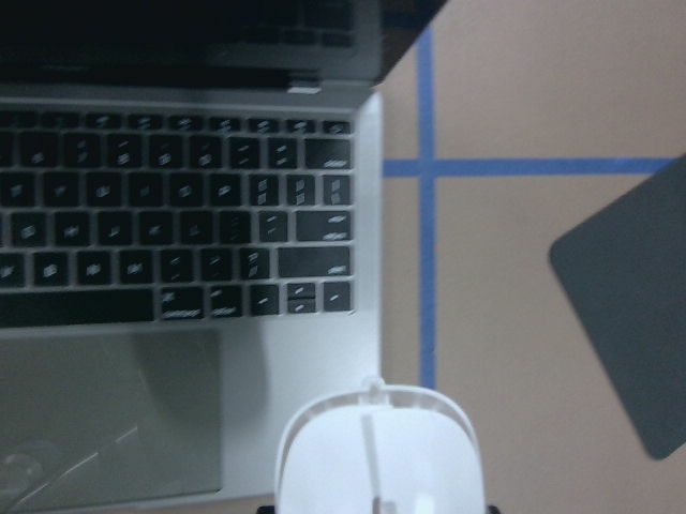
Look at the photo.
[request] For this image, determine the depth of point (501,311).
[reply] 30 centimeters
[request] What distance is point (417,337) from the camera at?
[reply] 29 centimeters
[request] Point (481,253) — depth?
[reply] 29 centimeters
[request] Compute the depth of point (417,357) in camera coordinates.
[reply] 29 centimeters
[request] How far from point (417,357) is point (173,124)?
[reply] 18 centimeters
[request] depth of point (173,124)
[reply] 24 centimeters
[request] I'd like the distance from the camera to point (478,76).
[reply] 28 centimeters
